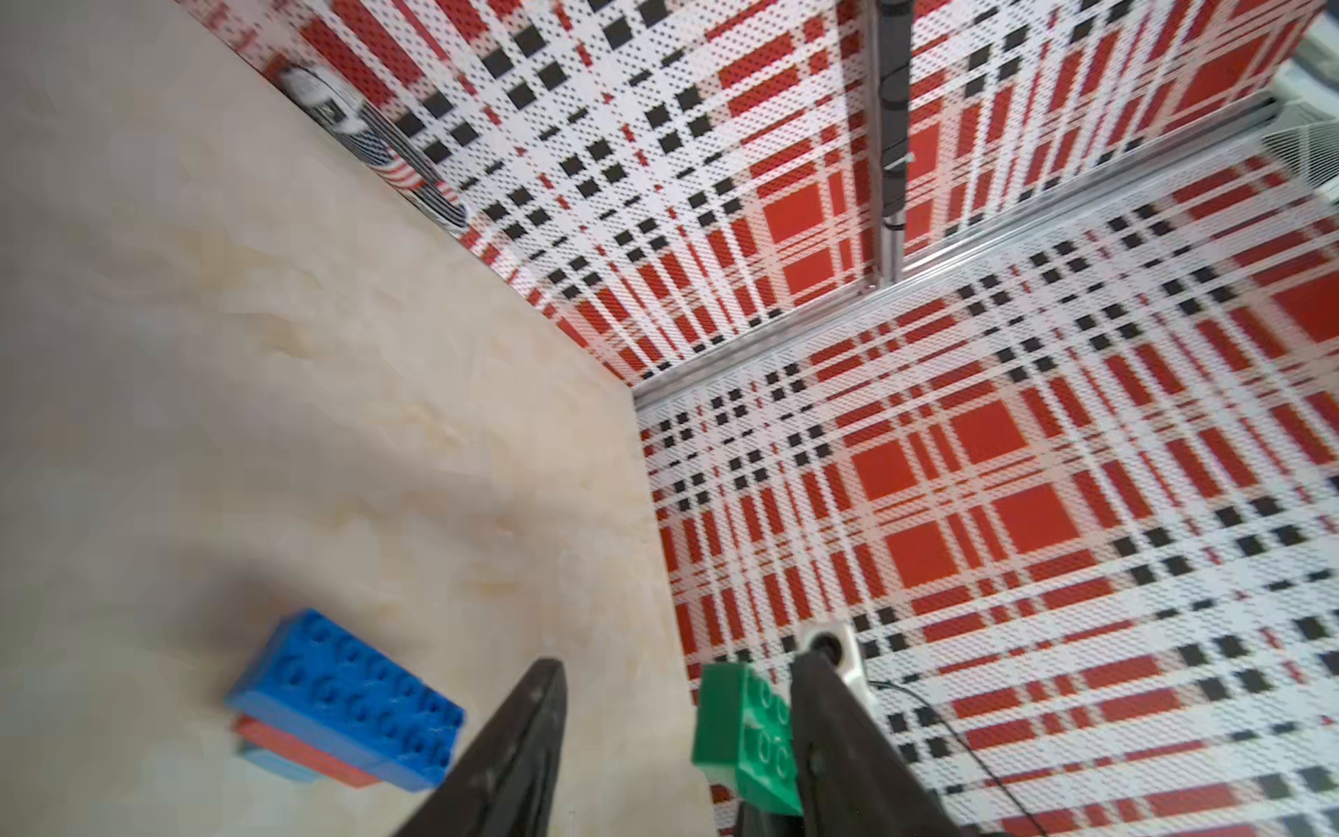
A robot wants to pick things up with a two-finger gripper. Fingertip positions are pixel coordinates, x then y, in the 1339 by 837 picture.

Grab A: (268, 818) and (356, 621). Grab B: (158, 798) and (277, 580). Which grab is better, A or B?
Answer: A

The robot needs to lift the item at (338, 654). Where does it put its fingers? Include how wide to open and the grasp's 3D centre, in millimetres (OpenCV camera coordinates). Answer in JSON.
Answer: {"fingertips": [[259, 808], [377, 639]], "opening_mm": 70, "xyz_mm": [-156, 125, 210]}

